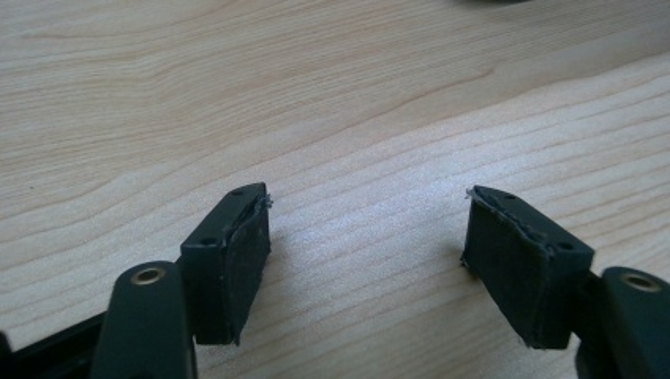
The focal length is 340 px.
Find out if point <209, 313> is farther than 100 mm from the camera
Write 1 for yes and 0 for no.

0

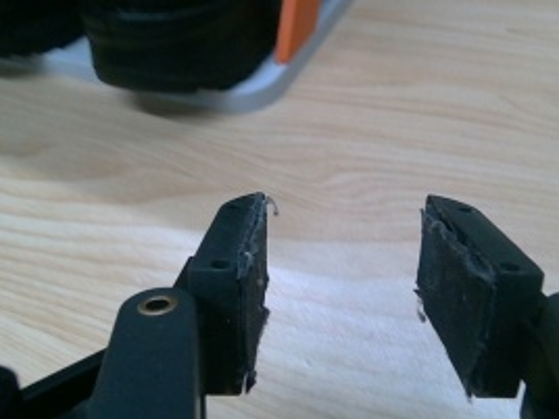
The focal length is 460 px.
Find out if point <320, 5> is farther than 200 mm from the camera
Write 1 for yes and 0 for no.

1

